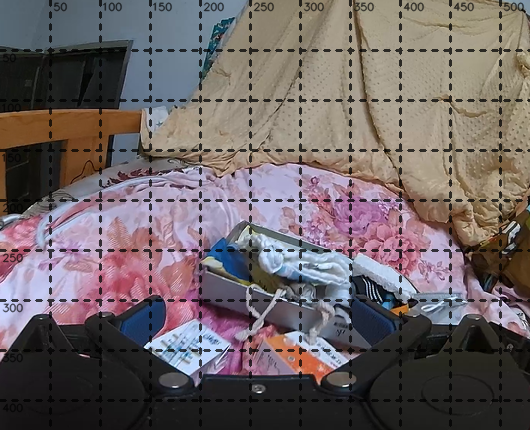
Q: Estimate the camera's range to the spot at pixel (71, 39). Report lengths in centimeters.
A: 129.1 cm
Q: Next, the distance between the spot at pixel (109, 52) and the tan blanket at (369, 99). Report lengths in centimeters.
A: 145.7 cm
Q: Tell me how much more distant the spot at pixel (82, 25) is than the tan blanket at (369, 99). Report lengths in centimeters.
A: 42.3 cm
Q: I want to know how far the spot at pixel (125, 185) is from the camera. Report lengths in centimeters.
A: 43.1 cm
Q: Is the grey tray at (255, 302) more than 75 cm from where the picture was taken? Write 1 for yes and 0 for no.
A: 0
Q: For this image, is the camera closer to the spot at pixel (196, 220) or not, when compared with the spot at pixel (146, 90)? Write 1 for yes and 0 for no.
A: 1
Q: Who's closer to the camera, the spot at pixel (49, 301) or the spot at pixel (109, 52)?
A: the spot at pixel (49, 301)
